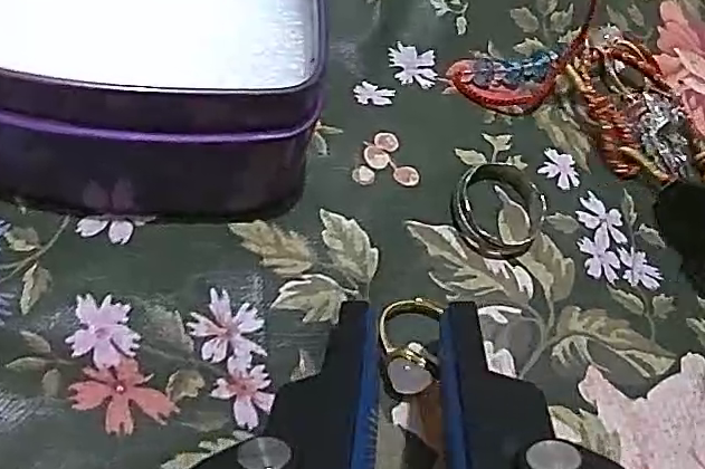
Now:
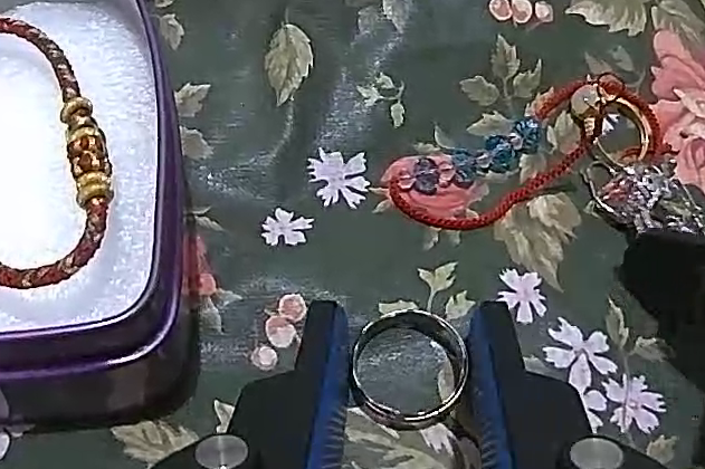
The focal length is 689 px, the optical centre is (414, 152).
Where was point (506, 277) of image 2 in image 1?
[549, 153]
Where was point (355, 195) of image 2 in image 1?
[426, 81]
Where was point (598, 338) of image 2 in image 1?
[615, 215]
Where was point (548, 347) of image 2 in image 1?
[579, 211]
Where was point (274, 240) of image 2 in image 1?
[364, 100]
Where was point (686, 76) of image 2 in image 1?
[684, 39]
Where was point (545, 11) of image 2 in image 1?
out of view
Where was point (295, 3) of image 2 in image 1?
out of view
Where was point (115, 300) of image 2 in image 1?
[286, 84]
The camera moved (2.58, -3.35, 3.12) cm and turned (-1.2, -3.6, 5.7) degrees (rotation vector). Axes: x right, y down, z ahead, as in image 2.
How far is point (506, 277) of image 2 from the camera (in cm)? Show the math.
Same point in image 1: (549, 153)
Lens distortion: small
With the camera's turn undone = (549, 153) rotated by (1.2, 3.6, -5.7) degrees = (593, 123)
Disparity in y = 123 - 277 = -154 px
Pixels from centre = 123 - 152 = -29 px
Depth = (focal length * move down - pixels from centre * move ahead) / disparity = (689 * (-3.35) - (-29) * 3.12) / (-154) = (-2308.15 - (-90.48)) / (-154) = -2217.67 / (-154) = 14.4 cm
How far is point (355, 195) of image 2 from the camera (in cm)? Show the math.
Same point in image 1: (426, 81)
Lens distortion: small
With the camera's turn undone = (426, 81) rotated by (1.2, 3.6, -5.7) degrees = (462, 63)
Disparity in y = 63 - 195 = -132 px
Pixels from centre = 63 - 152 = -89 px
Depth = (focal length * move down - pixels from centre * move ahead) / disparity = (689 * (-3.35) - (-89) * 3.12) / (-132) = (-2308.15 - (-277.68)) / (-132) = -2030.47 / (-132) = 15.4 cm
